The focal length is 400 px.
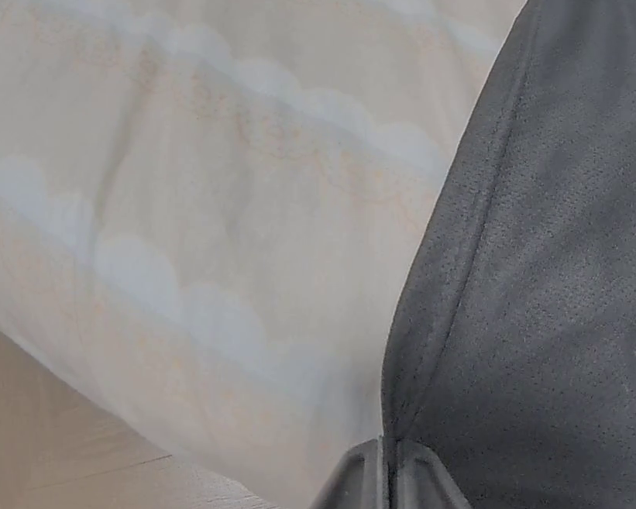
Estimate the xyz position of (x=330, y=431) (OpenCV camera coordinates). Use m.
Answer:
(0.002, 0.046, 0.100)

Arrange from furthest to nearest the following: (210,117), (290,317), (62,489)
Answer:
(62,489) → (210,117) → (290,317)

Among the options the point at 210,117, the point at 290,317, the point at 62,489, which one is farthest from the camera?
the point at 62,489

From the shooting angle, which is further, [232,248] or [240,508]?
[240,508]

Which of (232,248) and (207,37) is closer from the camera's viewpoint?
(232,248)

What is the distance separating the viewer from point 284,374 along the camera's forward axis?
0.10 metres

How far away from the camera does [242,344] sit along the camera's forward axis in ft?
0.34

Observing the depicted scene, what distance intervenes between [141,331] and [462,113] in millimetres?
125

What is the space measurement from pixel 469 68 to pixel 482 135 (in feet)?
0.14

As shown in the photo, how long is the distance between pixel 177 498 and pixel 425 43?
528 mm

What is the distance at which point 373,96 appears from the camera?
0.13 metres

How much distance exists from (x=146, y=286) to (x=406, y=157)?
8.6 cm

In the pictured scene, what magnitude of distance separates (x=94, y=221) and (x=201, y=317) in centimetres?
4.4

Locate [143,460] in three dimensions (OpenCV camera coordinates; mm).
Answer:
(-221, 251, 456)

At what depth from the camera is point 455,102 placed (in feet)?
0.44

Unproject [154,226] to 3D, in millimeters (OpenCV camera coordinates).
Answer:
(-46, -8, 112)

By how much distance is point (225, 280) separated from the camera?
0.353ft

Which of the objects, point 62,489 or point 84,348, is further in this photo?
point 62,489

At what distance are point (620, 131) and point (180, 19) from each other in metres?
0.18

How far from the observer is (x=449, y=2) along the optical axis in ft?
0.53

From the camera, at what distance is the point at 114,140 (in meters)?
0.12

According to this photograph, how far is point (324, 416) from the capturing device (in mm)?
100

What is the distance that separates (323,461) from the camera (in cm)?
10.0
